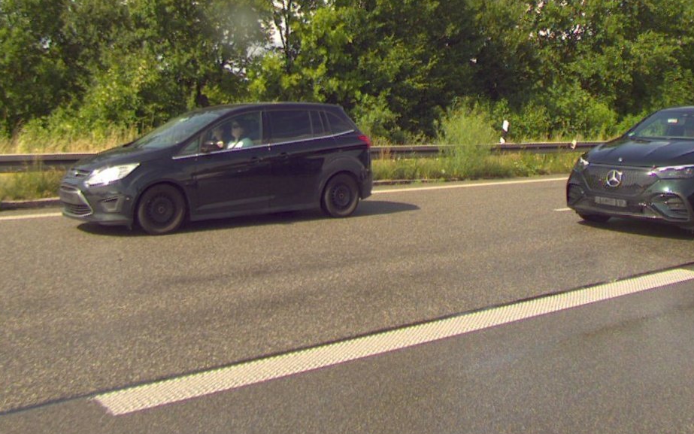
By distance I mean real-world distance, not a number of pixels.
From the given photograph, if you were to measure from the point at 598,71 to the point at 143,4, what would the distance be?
1867 cm

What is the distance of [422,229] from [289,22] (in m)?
12.4

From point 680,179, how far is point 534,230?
5.99ft

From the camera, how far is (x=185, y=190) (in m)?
9.24

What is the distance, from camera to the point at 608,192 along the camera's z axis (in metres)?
9.89

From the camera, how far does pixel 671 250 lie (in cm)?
844

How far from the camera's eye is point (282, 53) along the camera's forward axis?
21.5 metres

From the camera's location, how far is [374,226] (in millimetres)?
9655

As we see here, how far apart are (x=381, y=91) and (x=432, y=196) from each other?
8378 millimetres

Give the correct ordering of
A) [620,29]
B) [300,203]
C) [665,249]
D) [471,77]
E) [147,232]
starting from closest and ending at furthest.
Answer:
1. [665,249]
2. [147,232]
3. [300,203]
4. [471,77]
5. [620,29]

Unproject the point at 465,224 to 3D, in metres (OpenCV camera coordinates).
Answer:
(1.55, 0.08, 10.01)

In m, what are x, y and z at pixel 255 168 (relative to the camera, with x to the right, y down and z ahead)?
(-1.21, -0.62, 9.75)

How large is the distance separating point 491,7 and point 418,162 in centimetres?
1210

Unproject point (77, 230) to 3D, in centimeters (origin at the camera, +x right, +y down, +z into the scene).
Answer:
(-333, 16, 920)

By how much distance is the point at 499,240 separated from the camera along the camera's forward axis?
8.79m

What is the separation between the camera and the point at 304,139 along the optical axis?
10.4 meters

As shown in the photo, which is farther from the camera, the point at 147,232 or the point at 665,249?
the point at 147,232

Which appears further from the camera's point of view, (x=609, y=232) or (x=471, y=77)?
(x=471, y=77)

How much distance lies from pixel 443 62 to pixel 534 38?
11.2m

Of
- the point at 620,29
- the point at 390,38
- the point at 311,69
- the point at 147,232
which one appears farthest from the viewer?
the point at 620,29

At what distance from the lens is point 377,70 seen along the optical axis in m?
21.3

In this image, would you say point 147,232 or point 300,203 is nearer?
point 147,232

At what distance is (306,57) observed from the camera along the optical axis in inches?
818
